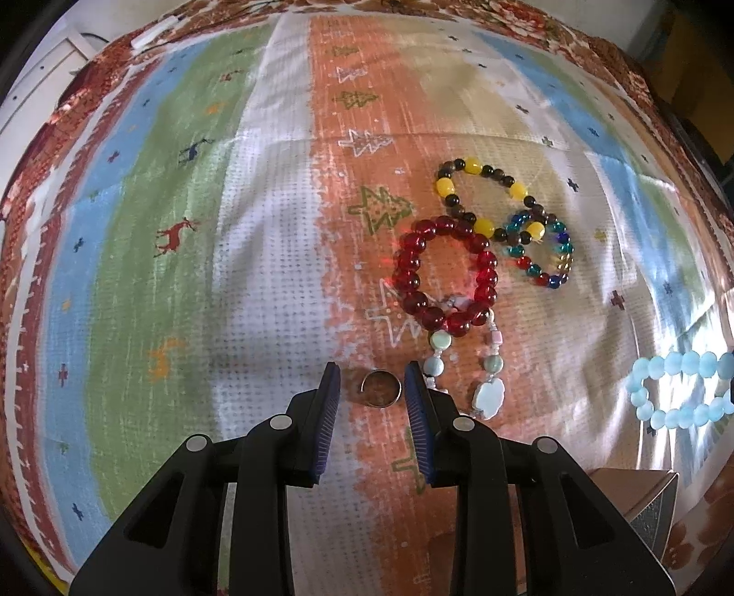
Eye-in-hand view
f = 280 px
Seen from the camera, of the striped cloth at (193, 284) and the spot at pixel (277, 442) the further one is the striped cloth at (193, 284).
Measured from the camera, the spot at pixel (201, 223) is 15.6 centimetres away.
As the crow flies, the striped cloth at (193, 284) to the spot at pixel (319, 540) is 15.9 centimetres.
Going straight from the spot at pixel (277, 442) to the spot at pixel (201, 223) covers 15.2 centimetres.
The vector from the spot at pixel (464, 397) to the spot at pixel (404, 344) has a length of 4.3 centimetres.
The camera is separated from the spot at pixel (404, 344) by 14.6 centimetres.
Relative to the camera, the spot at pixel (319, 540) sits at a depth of 10.5 centimetres.
